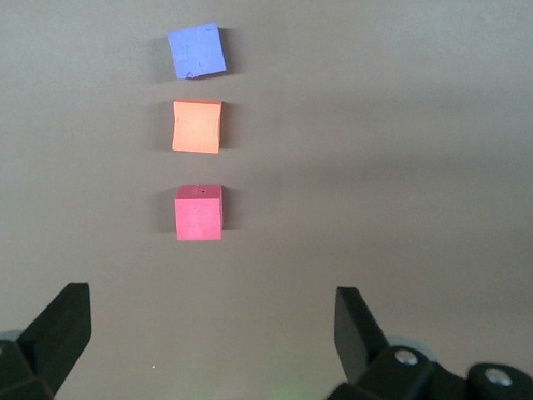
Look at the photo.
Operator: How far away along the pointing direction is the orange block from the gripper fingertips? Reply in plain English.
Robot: About 39cm, forward only.
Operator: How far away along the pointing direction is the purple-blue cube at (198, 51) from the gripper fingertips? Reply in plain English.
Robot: About 37cm, forward only.
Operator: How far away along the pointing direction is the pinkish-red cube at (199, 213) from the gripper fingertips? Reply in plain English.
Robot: About 39cm, forward only.
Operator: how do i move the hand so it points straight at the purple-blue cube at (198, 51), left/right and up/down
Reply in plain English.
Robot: 4cm to the left and 16cm up in the gripper's frame.
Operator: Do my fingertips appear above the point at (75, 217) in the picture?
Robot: No.
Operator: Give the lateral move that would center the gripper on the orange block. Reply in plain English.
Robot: Something like 4cm to the left.
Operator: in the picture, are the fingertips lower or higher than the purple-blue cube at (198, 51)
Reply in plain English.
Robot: The fingertips are lower in the picture.
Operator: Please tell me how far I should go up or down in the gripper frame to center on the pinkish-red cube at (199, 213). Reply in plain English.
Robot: The up/down offset of the pinkish-red cube at (199, 213) from the tool axis, in the tool frame, is 5cm down.
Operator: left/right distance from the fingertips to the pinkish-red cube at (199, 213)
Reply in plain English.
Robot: Something like 4cm to the left.
